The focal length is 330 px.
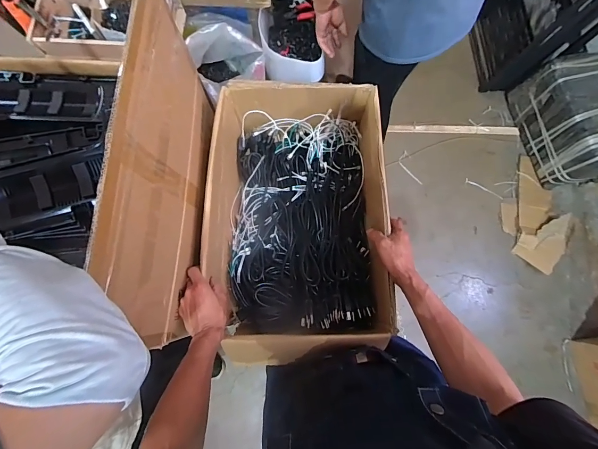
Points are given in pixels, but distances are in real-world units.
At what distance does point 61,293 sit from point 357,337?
50.7cm

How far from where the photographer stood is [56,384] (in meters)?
0.260

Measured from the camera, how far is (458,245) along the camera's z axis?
5.046 feet

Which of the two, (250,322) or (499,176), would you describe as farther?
(499,176)

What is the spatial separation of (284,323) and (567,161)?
55.19 inches

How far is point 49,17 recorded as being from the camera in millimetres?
849

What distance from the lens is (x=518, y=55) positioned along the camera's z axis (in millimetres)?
1642

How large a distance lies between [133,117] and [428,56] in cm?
78.1

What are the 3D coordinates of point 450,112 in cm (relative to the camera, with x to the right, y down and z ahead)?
(76.6, -56.7, 169.4)

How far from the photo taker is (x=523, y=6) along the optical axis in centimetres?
174.8

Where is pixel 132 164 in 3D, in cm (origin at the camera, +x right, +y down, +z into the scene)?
(-21.9, -7.9, 44.1)

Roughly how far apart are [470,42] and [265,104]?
56.67 inches

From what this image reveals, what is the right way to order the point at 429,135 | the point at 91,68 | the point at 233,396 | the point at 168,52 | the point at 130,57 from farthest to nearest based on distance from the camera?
the point at 429,135 → the point at 233,396 → the point at 91,68 → the point at 168,52 → the point at 130,57

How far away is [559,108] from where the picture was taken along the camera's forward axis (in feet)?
4.602

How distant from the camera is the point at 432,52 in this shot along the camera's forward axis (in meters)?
0.880

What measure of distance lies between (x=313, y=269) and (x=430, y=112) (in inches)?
51.96

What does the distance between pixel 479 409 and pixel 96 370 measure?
1.261ft

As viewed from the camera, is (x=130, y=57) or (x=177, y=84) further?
(x=177, y=84)

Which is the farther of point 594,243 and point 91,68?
point 594,243

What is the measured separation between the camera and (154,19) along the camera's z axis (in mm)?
489

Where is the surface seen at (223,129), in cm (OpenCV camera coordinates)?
(-17.4, -21.9, 77.2)

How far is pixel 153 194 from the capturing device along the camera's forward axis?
0.506 meters

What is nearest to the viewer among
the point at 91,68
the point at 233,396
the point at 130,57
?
the point at 130,57
